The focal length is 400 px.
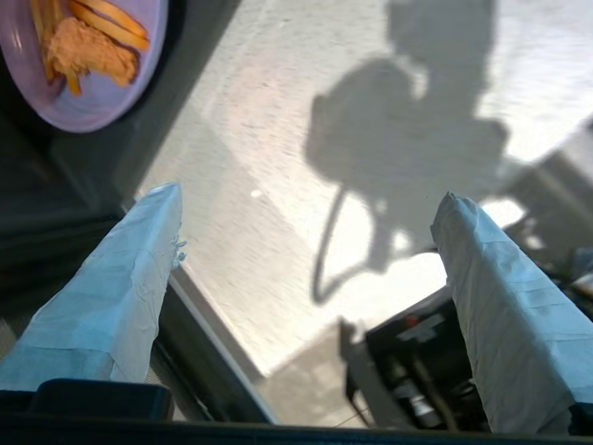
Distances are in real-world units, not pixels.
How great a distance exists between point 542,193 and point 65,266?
380mm

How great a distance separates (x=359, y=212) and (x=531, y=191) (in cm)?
11.5

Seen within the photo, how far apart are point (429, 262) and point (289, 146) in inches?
5.59

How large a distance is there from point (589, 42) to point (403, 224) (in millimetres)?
151

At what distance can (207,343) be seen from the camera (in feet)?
1.300

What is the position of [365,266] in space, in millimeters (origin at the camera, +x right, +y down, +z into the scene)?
(54, 35, 317)

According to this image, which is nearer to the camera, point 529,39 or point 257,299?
point 529,39

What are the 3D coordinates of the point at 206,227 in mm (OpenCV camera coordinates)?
(-88, 5, 380)

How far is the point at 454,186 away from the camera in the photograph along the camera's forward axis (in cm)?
28.1

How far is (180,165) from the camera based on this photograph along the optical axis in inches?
14.88

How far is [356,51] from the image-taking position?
0.293m

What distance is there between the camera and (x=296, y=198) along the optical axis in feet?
1.094

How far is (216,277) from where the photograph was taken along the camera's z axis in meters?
0.385

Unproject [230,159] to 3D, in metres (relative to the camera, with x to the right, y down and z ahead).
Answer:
(-0.060, -0.056, 0.354)

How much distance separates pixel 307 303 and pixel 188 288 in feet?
0.442

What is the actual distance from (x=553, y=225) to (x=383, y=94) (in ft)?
0.465

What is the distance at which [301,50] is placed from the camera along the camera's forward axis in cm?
31.0

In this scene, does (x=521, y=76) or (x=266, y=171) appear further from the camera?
(x=266, y=171)

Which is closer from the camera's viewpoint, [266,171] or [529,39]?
[529,39]

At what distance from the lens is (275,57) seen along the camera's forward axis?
0.320 metres

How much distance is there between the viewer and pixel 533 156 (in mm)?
259
